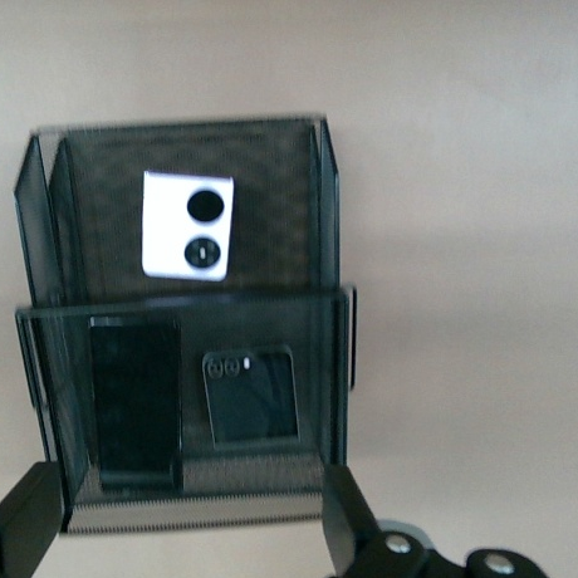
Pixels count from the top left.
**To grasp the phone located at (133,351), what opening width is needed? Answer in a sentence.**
The real width of the phone located at (133,351) is roughly 6.9 centimeters.

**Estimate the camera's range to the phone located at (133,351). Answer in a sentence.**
The distance from the camera to the phone located at (133,351) is 38.7 centimeters.

